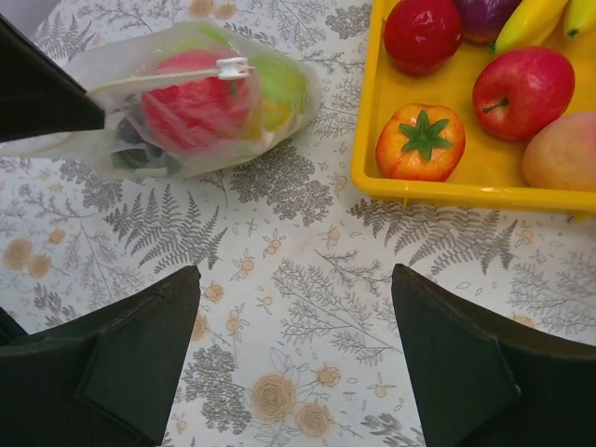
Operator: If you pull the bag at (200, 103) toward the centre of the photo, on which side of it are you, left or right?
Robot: Right.
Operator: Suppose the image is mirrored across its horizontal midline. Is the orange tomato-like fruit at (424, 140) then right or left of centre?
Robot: Right.
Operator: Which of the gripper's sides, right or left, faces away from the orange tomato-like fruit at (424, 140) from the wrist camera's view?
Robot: Left.
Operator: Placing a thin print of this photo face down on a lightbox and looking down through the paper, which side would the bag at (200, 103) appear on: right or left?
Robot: Right.
